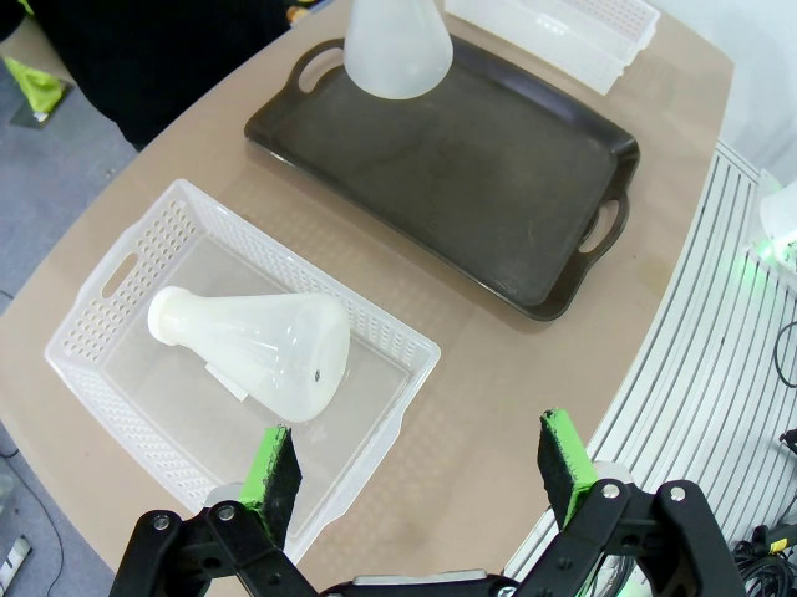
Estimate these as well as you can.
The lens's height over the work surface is 0.402 m.
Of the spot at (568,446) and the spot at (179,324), the spot at (568,446) is higher.
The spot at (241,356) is 0.077 m above the work surface.
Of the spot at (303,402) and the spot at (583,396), the spot at (303,402) is higher.
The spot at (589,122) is 0.017 m above the work surface.
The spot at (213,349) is 0.065 m above the work surface.
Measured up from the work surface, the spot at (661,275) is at 0.000 m.
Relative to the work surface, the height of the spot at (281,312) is 0.082 m.
